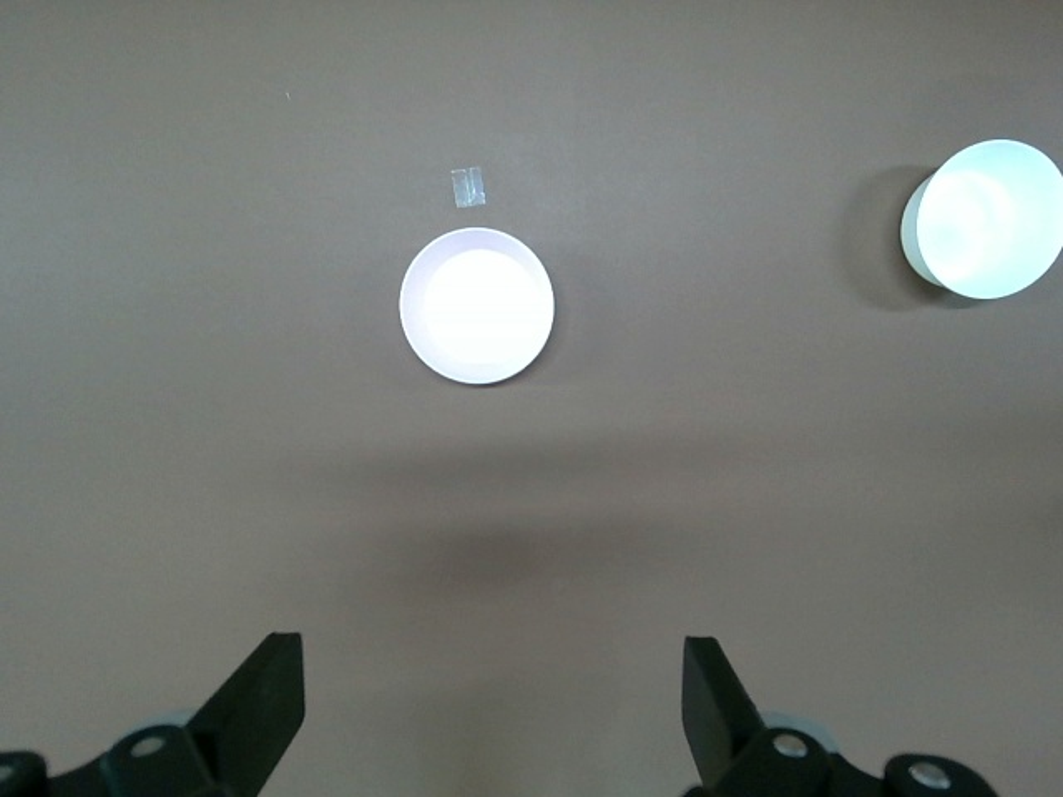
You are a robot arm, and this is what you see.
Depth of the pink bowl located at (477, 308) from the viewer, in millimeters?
Roughly 537 mm from the viewpoint.

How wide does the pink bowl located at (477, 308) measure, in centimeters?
12.5 cm

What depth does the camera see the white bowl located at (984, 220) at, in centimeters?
That's 51.7 cm.

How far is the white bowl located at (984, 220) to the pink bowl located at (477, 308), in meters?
That's roughly 0.418 m.

